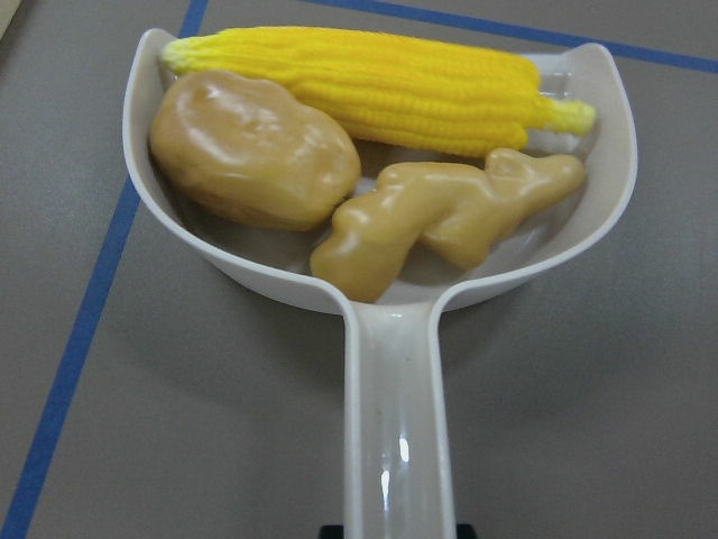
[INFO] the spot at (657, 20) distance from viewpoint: 32 cm
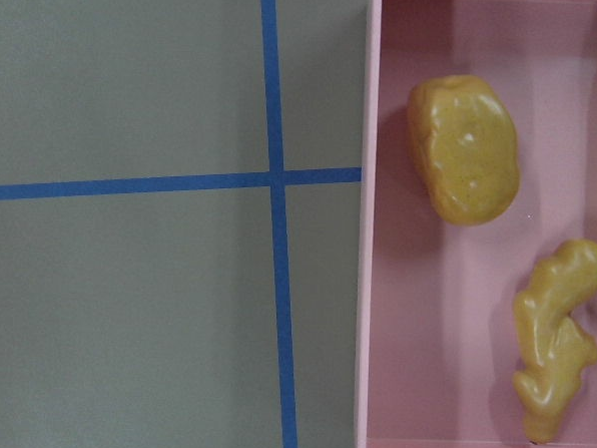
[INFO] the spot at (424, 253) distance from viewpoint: 31 cm
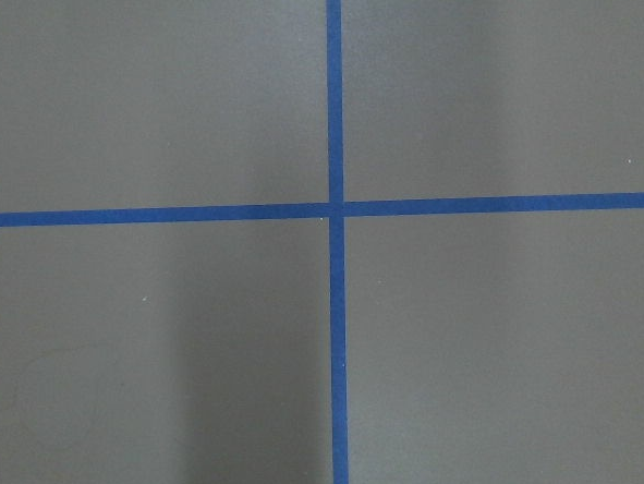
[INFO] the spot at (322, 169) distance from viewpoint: 34 cm
